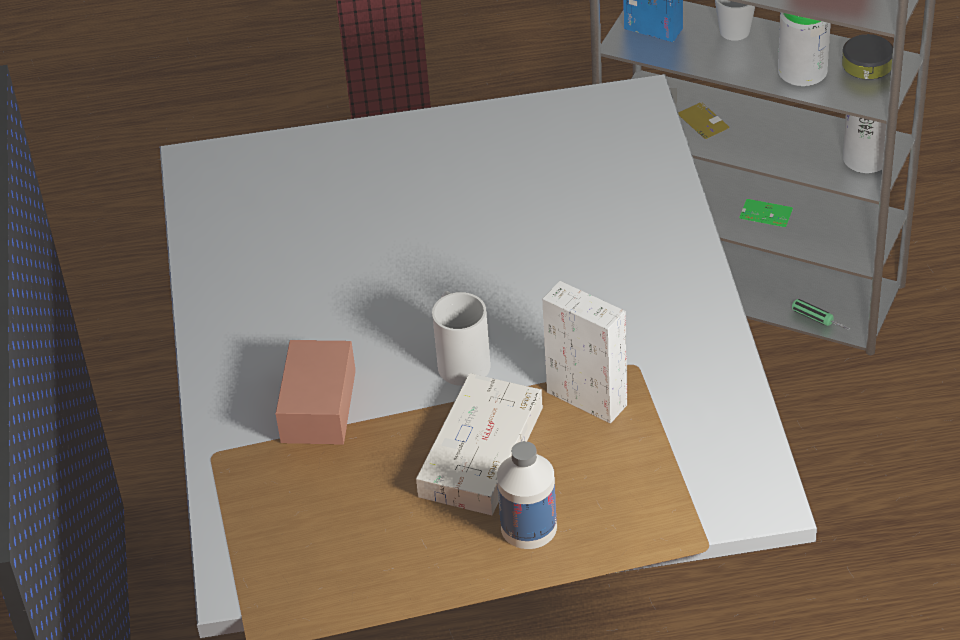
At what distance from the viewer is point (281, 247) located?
10.412ft

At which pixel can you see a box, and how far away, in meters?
(585, 351), 2.839 meters

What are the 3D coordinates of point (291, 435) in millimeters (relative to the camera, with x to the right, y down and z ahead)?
(-242, 148, 2900)

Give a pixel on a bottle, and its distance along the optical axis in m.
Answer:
(526,498), 2.700 m

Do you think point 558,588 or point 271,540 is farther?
point 558,588

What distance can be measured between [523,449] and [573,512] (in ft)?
0.507

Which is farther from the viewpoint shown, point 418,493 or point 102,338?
point 102,338

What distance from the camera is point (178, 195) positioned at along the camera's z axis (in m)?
3.263

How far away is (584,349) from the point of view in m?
2.837

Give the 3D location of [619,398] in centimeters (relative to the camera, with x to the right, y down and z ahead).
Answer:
(17.8, 10.0, 289.5)

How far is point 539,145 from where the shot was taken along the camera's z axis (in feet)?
10.808

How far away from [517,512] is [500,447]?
13.8 cm

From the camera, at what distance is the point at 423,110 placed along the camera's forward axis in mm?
3365

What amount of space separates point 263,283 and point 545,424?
0.476m

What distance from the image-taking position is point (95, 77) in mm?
4737

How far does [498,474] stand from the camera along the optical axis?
2.720 meters

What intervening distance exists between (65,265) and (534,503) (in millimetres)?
1870

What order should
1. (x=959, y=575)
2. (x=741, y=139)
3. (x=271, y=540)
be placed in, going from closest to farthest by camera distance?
(x=271, y=540), (x=959, y=575), (x=741, y=139)

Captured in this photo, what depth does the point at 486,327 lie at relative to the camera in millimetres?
2928
